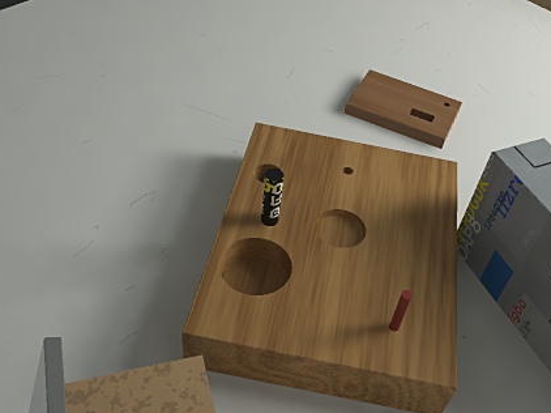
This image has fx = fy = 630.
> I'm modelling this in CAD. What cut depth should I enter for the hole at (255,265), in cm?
2.0 cm
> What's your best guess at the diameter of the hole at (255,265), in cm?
4.0 cm
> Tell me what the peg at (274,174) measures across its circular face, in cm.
1.0 cm
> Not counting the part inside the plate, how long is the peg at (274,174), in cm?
3.6 cm
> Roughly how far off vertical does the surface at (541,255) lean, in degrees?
0°
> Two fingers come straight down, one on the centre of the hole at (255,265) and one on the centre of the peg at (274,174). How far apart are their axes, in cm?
3.5 cm
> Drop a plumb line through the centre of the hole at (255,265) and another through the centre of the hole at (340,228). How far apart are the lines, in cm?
5.8 cm
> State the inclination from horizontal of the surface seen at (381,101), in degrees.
0°
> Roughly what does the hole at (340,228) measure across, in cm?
3.0 cm
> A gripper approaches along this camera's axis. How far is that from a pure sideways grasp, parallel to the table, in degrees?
47°
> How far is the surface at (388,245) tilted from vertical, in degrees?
90°
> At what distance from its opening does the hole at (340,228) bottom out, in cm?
0.6 cm
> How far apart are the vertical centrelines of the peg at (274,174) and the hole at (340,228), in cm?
4.2 cm
